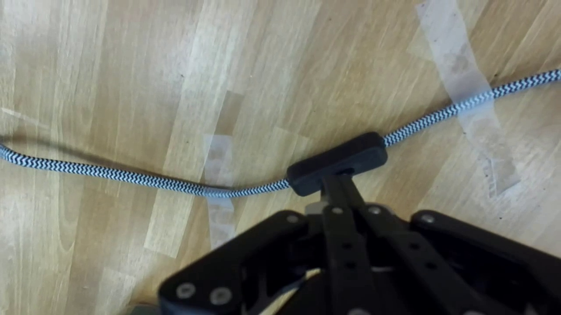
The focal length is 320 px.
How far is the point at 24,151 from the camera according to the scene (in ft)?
0.702

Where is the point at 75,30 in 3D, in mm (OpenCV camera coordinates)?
(-116, -73, 182)

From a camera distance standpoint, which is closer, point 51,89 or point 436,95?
point 436,95

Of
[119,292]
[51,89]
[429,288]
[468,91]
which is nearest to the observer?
[429,288]

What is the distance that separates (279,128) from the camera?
0.623 ft

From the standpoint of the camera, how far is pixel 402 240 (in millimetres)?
101

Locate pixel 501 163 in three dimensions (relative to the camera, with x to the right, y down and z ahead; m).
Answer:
(0.129, 0.003, 0.187)

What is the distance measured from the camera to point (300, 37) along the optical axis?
17.1 centimetres

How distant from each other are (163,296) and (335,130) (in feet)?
0.436

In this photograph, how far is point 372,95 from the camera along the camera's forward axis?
178 millimetres

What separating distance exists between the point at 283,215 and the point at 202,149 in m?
0.097

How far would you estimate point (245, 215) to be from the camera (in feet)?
0.703

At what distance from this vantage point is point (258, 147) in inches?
7.70

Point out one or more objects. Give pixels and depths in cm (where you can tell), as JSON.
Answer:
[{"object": "black switch", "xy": [338, 161], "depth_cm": 17.7}, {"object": "patterned cord", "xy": [109, 173]}]

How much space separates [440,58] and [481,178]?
0.078m

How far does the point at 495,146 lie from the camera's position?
0.603 ft

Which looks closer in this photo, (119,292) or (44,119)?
(44,119)
